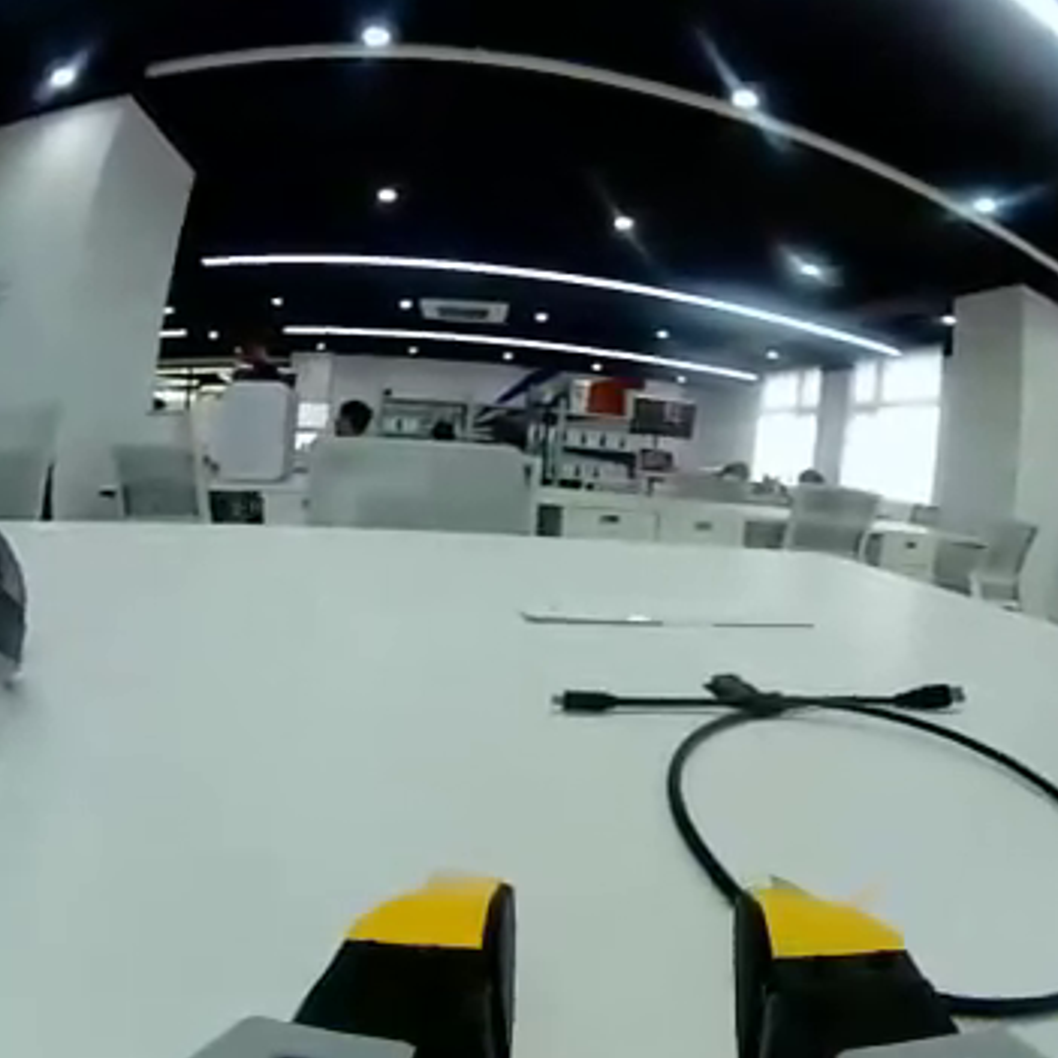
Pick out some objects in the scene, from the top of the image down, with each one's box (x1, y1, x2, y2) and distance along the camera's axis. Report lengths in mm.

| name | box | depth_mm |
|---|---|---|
| white office chair | [208, 380, 298, 482] | 2174 |
| white office chair | [307, 437, 534, 534] | 1144 |
| white office chair | [112, 443, 211, 521] | 2038 |
| white office chair | [784, 485, 880, 561] | 2758 |
| white office chair | [971, 521, 1037, 612] | 3203 |

